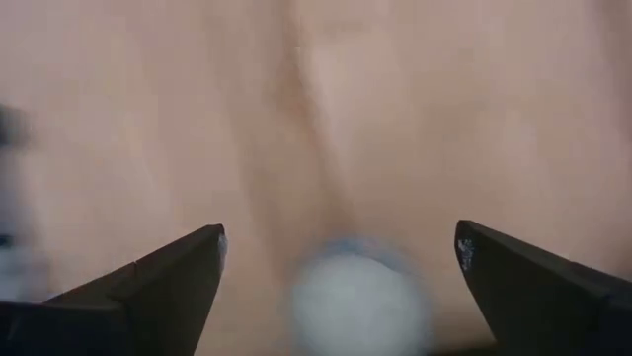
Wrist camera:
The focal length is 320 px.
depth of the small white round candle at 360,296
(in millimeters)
167 millimeters.
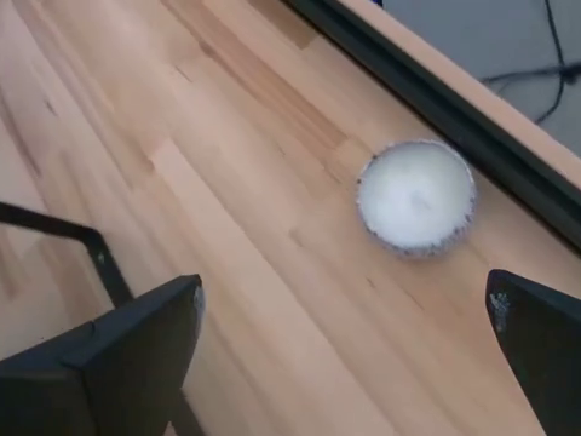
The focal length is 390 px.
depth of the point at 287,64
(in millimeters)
286 millimeters.
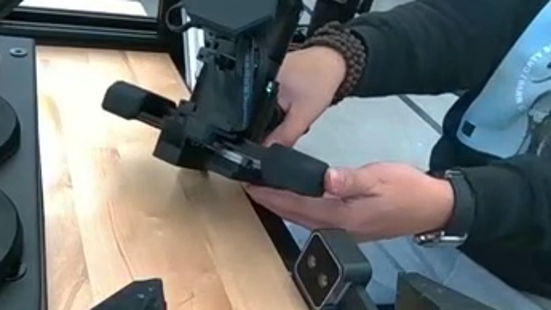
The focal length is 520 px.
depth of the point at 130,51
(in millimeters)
656 millimeters.
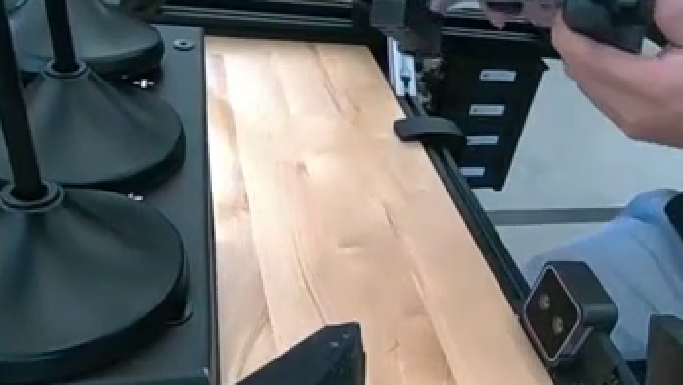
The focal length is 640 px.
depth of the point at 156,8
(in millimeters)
637 millimeters.
